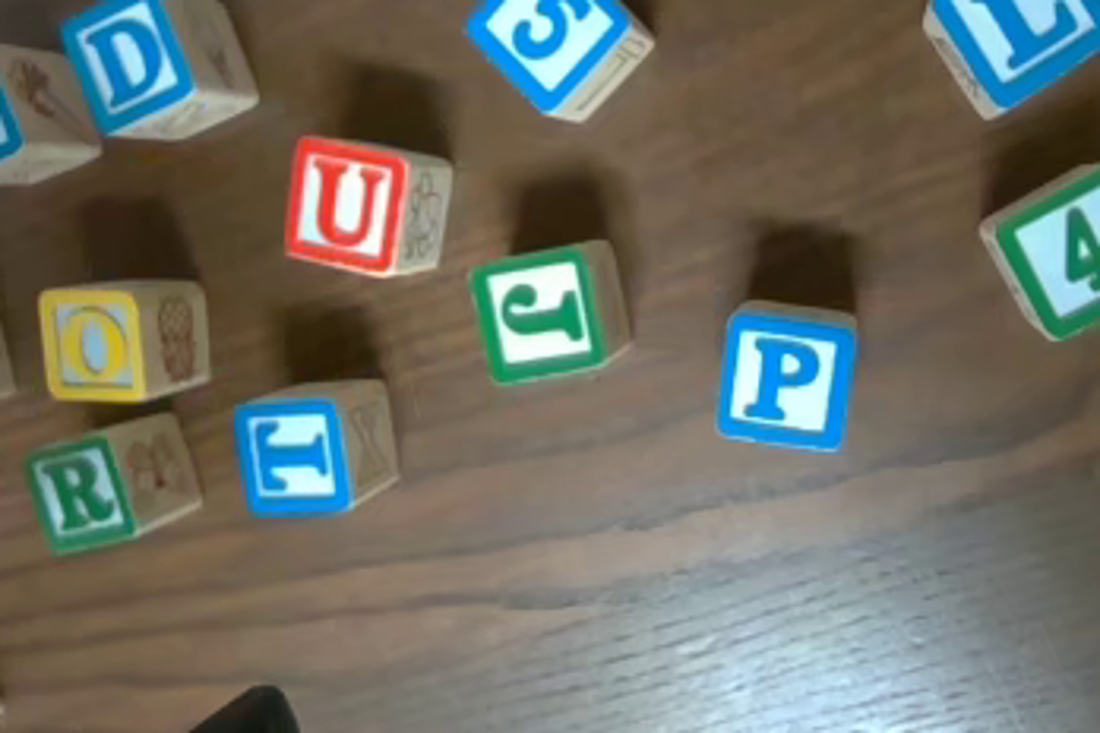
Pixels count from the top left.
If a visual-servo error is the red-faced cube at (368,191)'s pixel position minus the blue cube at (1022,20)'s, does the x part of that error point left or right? left
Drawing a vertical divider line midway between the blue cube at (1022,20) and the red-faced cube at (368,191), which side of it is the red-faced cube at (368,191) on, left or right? left
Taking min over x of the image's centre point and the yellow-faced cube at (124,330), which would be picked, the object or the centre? the object
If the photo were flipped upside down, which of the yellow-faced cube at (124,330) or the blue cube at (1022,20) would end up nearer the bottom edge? the blue cube
